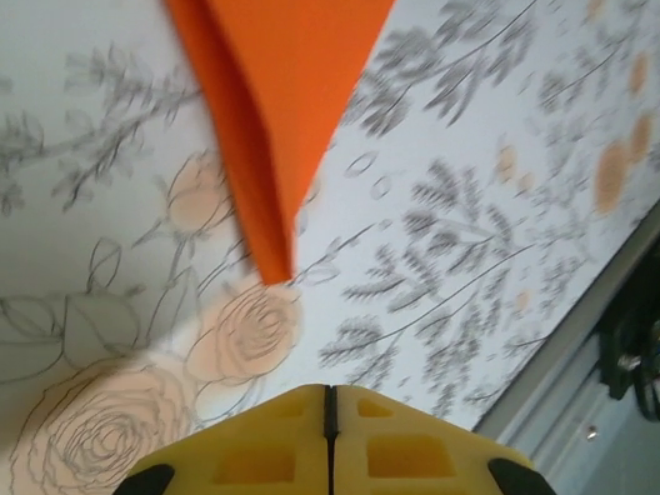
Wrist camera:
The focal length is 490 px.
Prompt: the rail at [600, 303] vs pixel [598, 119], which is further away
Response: the rail at [600, 303]

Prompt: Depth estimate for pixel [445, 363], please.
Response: ~19.1 cm

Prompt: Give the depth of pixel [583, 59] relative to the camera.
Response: ~21.2 cm

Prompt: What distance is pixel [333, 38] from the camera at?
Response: ~12.1 cm

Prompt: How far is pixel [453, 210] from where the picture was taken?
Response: ~17.2 cm

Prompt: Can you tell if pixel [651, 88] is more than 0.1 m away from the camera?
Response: yes

